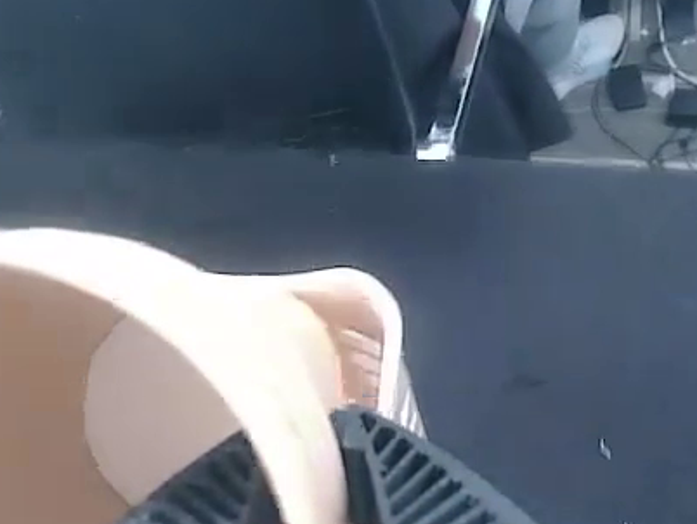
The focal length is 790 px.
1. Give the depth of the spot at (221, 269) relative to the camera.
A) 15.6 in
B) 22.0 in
A
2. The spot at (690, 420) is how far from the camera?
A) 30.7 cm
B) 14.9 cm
A
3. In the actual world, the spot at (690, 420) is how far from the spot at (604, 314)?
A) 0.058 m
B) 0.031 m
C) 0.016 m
A
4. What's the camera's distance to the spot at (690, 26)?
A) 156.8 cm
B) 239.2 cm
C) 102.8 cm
A
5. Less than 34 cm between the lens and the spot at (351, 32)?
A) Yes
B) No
B
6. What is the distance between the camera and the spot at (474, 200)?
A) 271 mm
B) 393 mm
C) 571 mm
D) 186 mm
B
